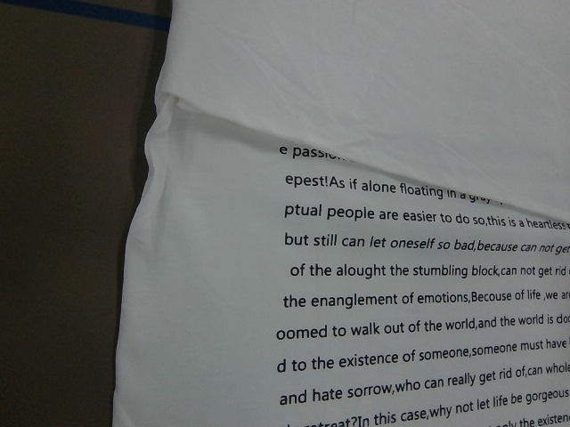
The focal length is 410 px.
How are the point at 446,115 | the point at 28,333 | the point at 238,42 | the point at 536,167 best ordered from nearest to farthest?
the point at 28,333 → the point at 238,42 → the point at 446,115 → the point at 536,167

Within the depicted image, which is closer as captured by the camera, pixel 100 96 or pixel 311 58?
pixel 100 96

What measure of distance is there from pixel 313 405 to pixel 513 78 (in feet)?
1.126

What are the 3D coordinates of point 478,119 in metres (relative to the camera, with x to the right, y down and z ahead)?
(0.173, -0.086, 0.371)

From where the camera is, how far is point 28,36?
0.255 metres

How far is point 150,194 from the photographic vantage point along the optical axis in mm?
266

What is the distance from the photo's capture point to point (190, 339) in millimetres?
271

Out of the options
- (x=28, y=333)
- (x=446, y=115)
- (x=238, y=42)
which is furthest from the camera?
(x=446, y=115)

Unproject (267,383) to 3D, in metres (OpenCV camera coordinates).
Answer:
(-0.012, 0.116, 0.285)

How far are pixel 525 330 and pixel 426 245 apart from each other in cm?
13.0

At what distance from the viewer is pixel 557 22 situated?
1.385ft

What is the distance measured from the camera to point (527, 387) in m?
0.363

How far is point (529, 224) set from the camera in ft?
1.238

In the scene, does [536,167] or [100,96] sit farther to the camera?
[536,167]

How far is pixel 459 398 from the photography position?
33.6 cm

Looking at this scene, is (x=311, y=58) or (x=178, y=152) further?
(x=311, y=58)

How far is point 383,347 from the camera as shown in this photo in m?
0.317

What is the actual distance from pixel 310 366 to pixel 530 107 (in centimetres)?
31.8

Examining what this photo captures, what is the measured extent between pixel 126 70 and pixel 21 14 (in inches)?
2.69

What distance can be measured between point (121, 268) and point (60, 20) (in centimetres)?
16.3

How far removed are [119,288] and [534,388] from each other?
35.8cm

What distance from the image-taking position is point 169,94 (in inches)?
10.88

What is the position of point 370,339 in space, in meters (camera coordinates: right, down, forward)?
(0.064, 0.094, 0.314)
